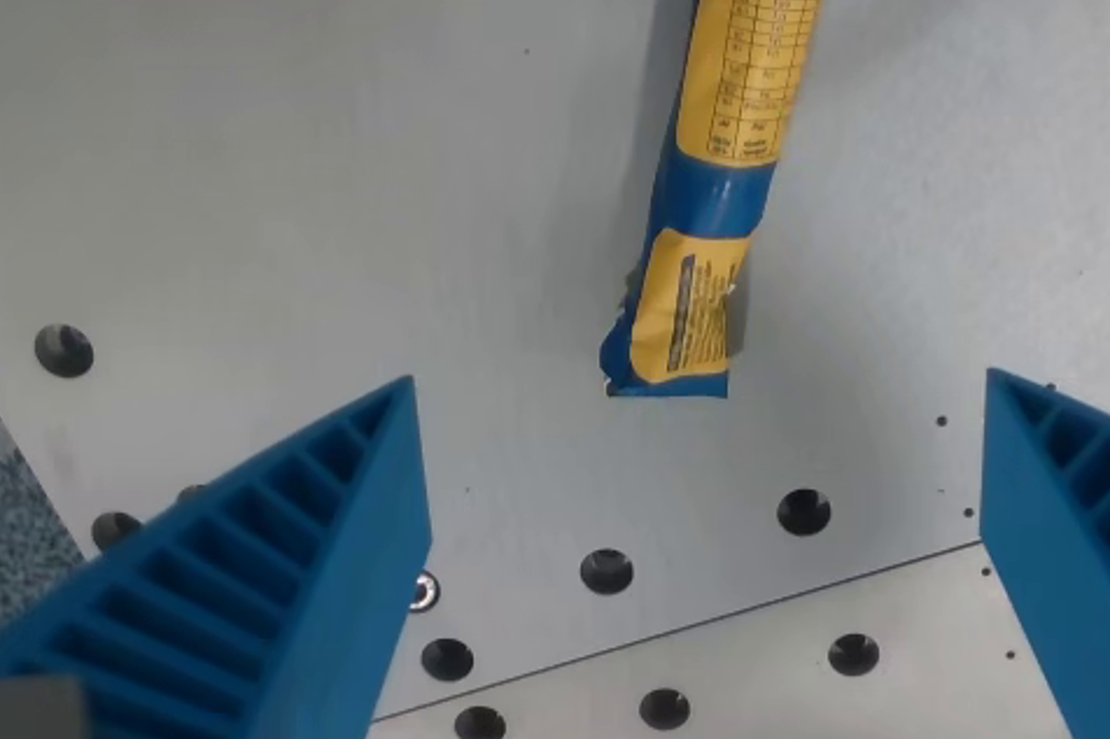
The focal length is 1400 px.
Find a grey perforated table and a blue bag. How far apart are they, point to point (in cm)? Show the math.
Grey perforated table: pixel (287, 122), depth ≈ 41.3 cm
Blue bag: pixel (731, 134), depth ≈ 38.3 cm
Offset in the image plane ≈ 12.9 cm
Depth offset = 41.3 - 38.3 = 3.0 cm
Straight-line distance = sqrt(offset in the image plane^2 + depth offset^2) = sqrt(12.9^2 + 3.0^2) = 13.2 cm
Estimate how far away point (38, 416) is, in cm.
45.1
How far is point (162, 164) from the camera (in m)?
0.42
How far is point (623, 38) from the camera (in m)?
0.41
